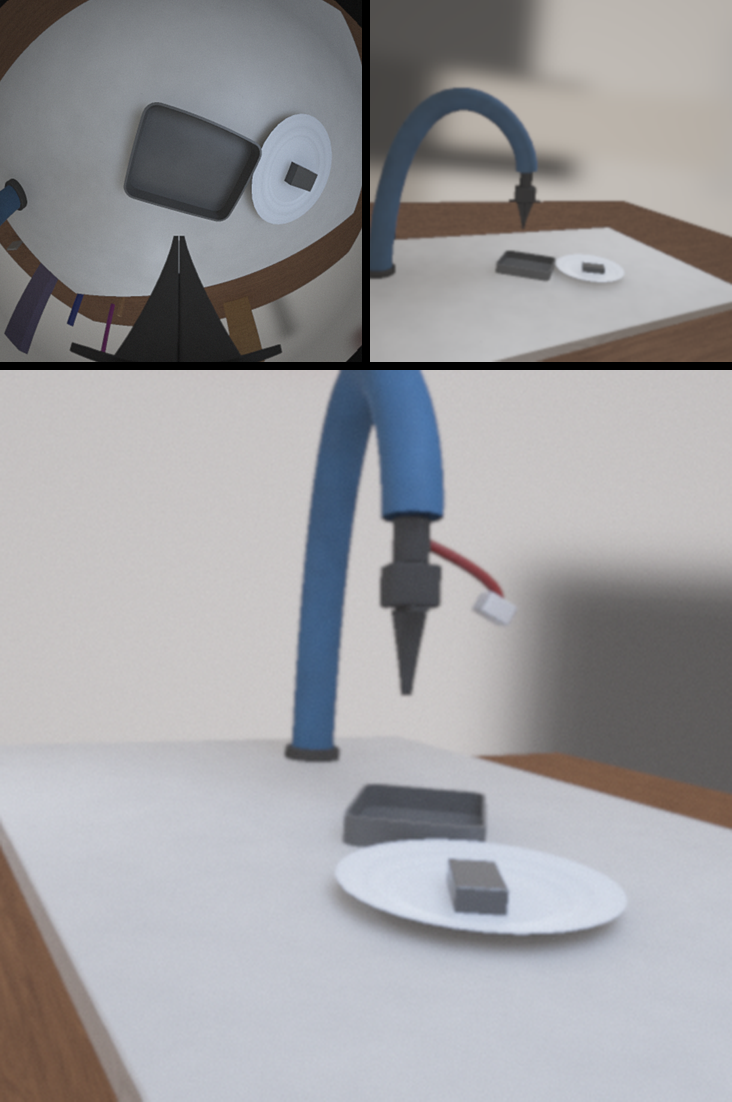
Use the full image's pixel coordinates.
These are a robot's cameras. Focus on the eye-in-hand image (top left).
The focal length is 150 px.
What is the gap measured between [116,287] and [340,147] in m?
0.800

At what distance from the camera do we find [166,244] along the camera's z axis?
1.034 ft

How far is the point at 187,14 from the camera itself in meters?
0.142

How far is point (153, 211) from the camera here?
27.9cm

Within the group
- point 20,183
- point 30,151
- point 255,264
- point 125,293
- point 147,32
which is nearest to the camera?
point 147,32

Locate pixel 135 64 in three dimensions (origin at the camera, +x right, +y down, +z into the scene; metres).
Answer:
(-0.064, -0.173, 0.176)

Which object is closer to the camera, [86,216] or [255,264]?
[86,216]

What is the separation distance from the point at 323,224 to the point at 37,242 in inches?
37.21

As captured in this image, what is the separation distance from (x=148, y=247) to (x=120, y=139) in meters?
0.236

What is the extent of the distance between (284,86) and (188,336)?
13.10 inches

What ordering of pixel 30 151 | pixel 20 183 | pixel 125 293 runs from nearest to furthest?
pixel 30 151, pixel 20 183, pixel 125 293

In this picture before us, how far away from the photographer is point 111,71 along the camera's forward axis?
0.578 ft

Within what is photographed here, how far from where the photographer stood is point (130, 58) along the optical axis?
17.1 centimetres

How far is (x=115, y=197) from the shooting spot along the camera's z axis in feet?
0.860

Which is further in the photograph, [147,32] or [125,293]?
[125,293]

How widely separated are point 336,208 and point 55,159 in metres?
0.786

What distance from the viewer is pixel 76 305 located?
48.49 inches

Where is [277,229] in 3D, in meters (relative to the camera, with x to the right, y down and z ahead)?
(0.245, 0.120, 0.325)

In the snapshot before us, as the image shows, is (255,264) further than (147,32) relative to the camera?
Yes

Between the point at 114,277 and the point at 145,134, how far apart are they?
0.424 m

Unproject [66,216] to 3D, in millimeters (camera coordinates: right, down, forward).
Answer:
(-259, 78, 274)

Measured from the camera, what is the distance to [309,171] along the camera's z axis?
235 mm

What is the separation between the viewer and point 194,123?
217mm
